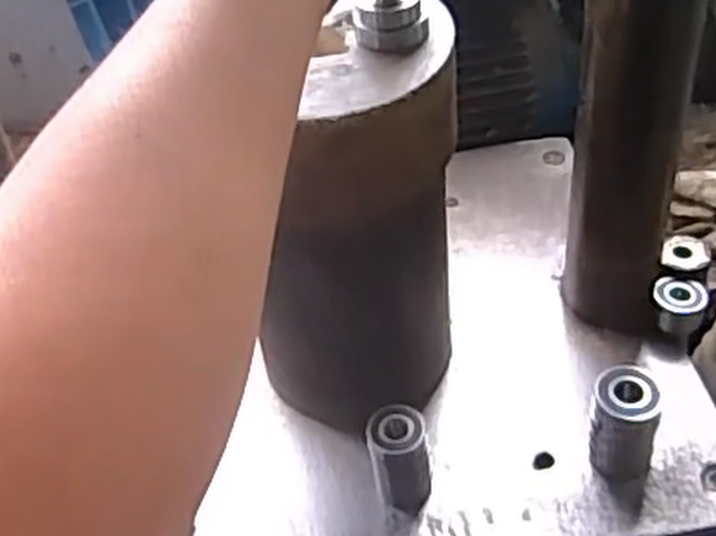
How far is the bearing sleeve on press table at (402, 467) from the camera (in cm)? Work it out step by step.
Edges: (393, 405), (411, 517)
Physical size ≈ 6.8 cm
Size in pixels = √((411 − 393)² + (517 − 405)²) = 113 px
Focal length ≈ 950 px
Depth = focal length × physical size ÷ size in pixels = 950 × 6.8 ÷ 113 = 57.2 cm
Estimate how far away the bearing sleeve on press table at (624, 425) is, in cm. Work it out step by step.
Edges: (631, 366), (617, 484)
Physical size ≈ 7.2 cm
Size in pixels = √((631 − 617)² + (484 − 366)²) = 119 px
Depth = focal length × physical size ÷ size in pixels = 950 × 7.2 ÷ 119 = 57.5 cm
